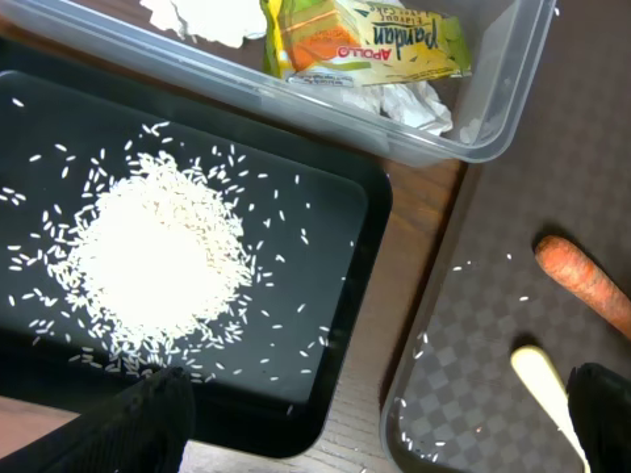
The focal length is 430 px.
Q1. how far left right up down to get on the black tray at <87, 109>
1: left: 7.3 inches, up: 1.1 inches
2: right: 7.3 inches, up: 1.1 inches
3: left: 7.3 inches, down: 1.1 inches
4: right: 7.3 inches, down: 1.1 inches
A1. 1

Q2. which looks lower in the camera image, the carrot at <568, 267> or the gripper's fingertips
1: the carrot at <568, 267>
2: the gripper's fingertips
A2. 2

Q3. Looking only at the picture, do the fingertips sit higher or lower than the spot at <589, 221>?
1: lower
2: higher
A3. 1

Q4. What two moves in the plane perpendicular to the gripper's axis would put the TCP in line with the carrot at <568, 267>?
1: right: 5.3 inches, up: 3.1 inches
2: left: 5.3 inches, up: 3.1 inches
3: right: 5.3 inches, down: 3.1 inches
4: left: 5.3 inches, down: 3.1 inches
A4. 3

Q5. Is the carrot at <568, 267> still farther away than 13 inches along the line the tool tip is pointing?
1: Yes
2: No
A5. 2

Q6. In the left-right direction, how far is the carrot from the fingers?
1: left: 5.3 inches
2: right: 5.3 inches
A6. 2

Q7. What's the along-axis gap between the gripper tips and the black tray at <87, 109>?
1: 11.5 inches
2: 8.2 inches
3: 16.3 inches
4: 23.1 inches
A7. 2

